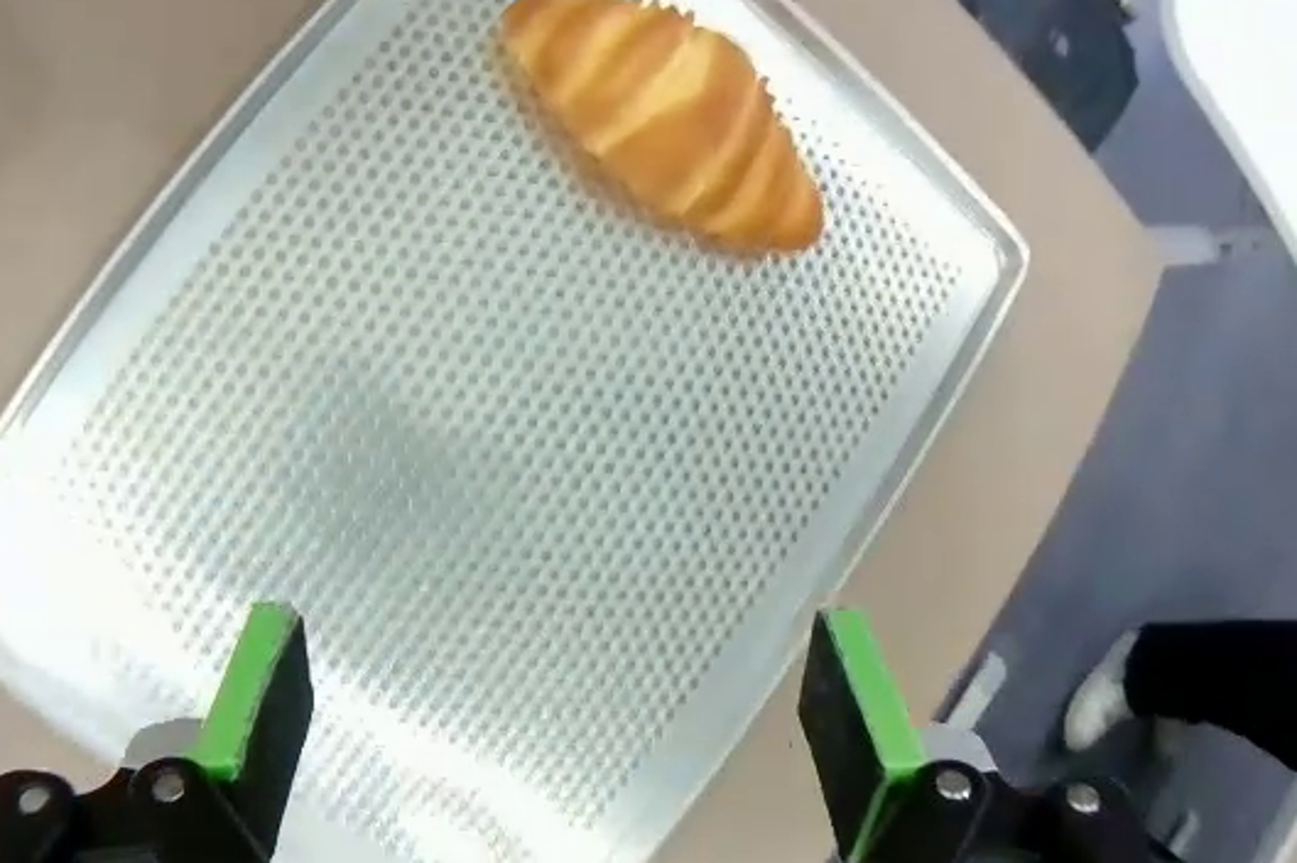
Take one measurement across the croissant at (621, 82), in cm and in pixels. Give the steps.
Real size ≈ 14.4 cm
Edge pixels: (508, 5), (823, 221)
Size in pixels = √((823 - 508)² + (221 - 5)²) = 382 px
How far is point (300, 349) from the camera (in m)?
0.314
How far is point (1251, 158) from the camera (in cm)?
45.5
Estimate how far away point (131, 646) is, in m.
0.298
